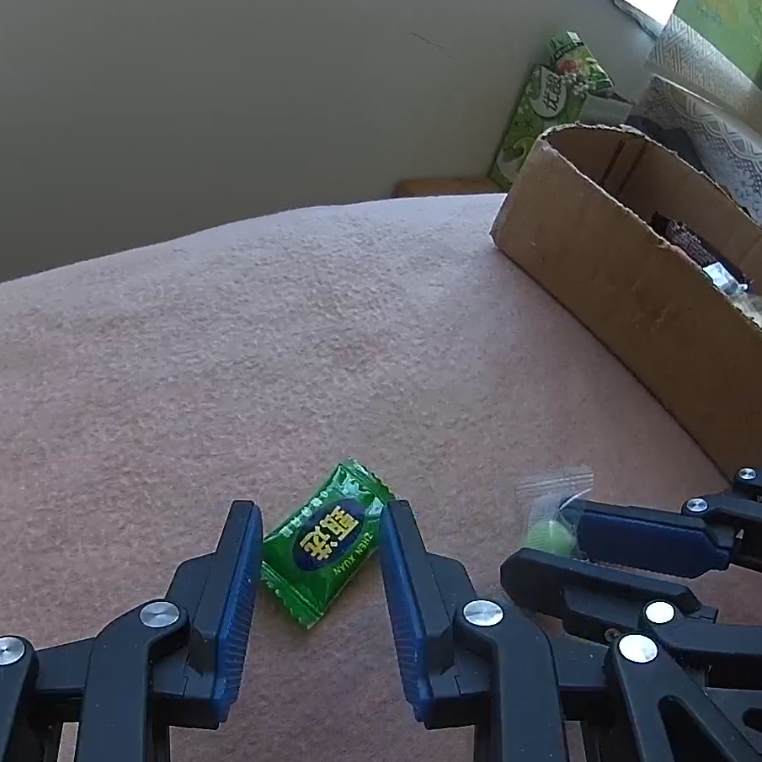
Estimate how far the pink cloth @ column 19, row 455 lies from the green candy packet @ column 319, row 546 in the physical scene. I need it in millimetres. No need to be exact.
It comes to 89 mm.

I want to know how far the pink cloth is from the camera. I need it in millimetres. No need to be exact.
131 mm, roughly.

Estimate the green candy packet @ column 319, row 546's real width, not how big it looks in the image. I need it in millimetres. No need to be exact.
Around 22 mm across.

